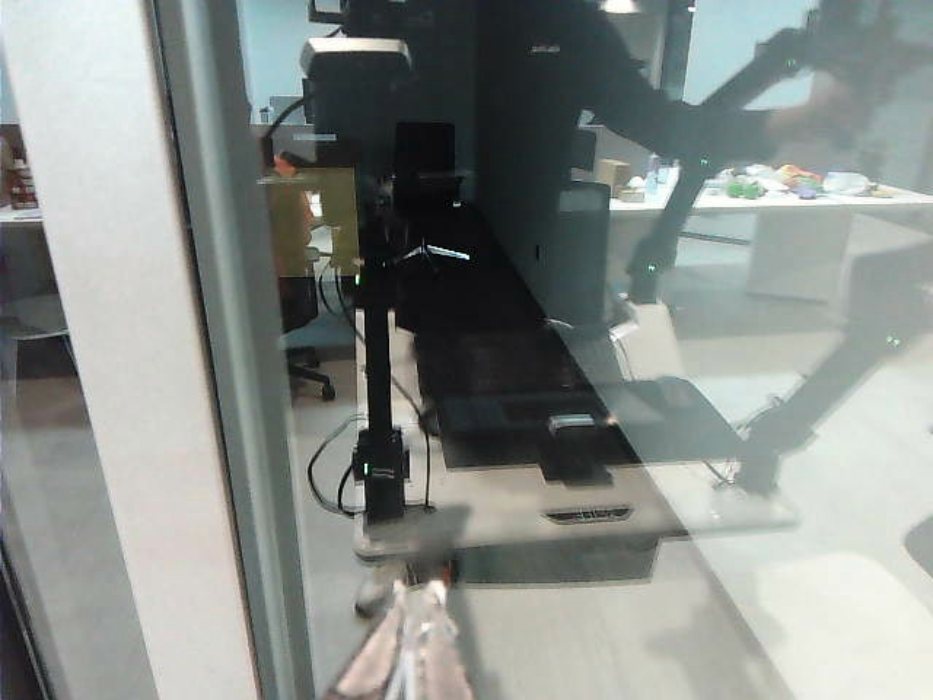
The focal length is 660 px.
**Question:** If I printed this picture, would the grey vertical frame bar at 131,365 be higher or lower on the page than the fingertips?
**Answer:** The grey vertical frame bar at 131,365 is higher in the picture.

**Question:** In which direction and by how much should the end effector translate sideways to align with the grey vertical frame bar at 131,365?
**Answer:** 9 centimetres left to line up with the grey vertical frame bar at 131,365.

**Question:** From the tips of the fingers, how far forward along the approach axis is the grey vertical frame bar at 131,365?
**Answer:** It's 10 centimetres.

